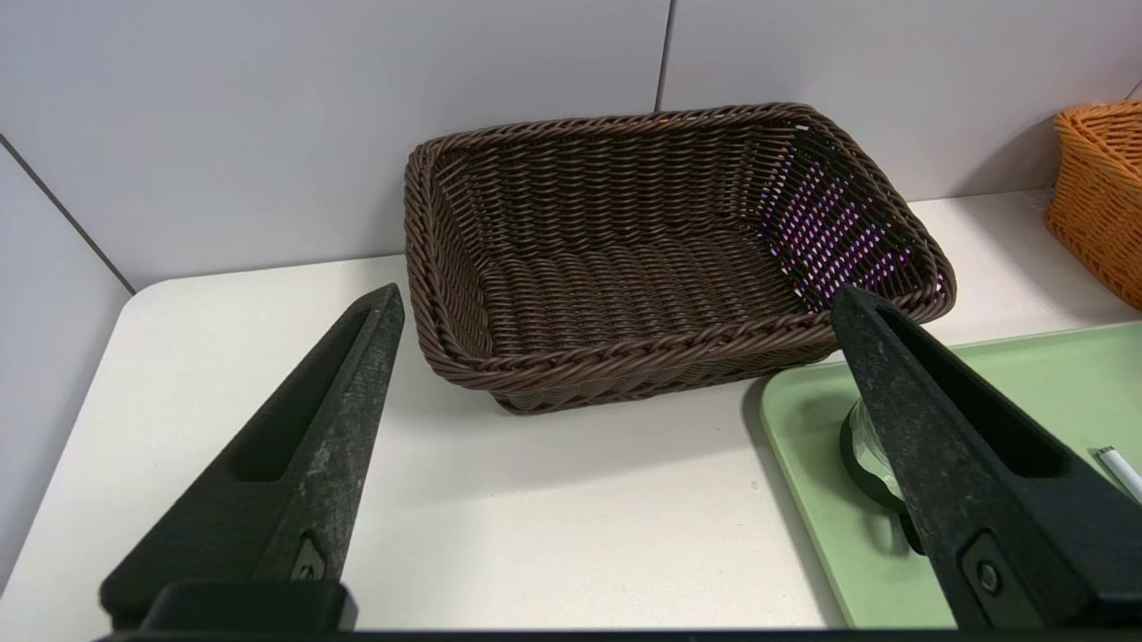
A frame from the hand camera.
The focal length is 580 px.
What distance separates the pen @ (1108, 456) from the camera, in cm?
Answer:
35.0 cm
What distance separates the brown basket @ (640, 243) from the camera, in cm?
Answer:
45.6 cm
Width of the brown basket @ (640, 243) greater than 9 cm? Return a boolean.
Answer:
True
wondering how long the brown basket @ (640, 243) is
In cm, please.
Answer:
29.8 cm
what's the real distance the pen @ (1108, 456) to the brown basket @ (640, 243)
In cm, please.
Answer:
32.7 cm
